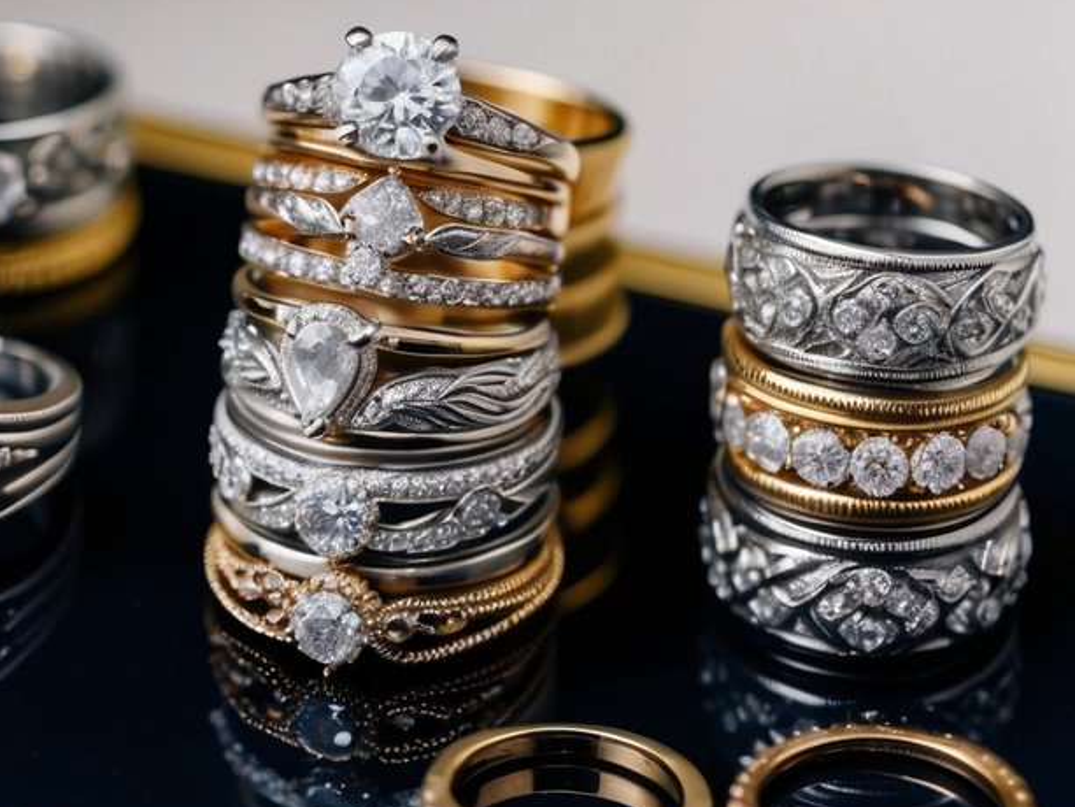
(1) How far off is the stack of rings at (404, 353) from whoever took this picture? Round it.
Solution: 24 centimeters
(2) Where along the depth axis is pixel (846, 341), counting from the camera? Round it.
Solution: 24 centimeters
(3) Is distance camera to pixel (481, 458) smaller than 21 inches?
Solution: yes
